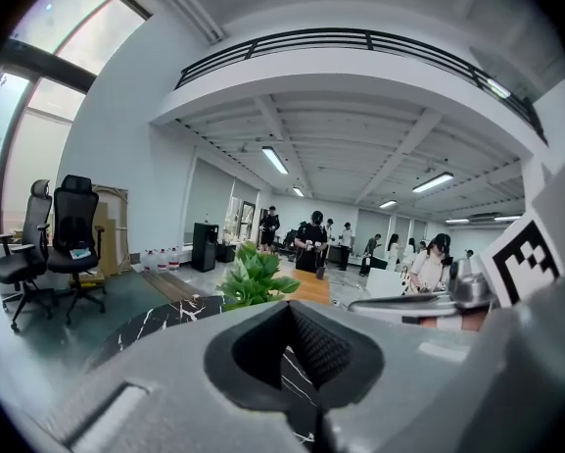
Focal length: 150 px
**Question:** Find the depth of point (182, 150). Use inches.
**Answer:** Roughly 96.3 inches.

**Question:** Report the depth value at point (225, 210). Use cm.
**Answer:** The camera is 424.3 centimetres from point (225, 210).

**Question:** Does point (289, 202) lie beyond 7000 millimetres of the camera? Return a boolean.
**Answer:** false

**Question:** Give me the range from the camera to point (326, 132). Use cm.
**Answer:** That's 206.5 centimetres.

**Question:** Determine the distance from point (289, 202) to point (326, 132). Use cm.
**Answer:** approx 296.6 centimetres

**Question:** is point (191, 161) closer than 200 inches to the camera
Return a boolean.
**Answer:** true

